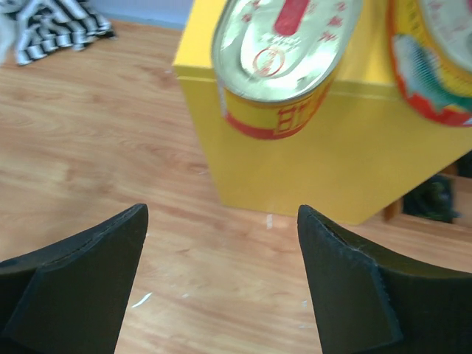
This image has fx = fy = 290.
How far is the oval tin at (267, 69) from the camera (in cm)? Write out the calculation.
Real size ≈ 6.1 cm
Endpoints: (214, 69), (335, 69)
Size in pixels = 335 - 214 = 121 px
Depth = focal length · real size / size in pixels = 290 · 6.1 / 121 = 14.6 cm
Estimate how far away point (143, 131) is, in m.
0.60
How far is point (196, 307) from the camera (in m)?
0.46
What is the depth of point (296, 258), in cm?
47.8
